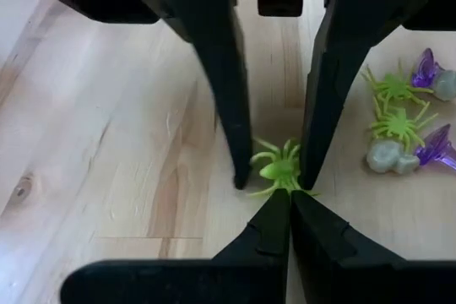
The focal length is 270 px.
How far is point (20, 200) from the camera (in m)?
0.117
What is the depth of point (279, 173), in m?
0.113
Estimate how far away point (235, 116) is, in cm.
9.1
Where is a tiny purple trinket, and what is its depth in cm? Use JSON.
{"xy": [424, 76], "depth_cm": 13.7}
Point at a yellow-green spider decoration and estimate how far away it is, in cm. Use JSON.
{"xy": [281, 171], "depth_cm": 11.3}
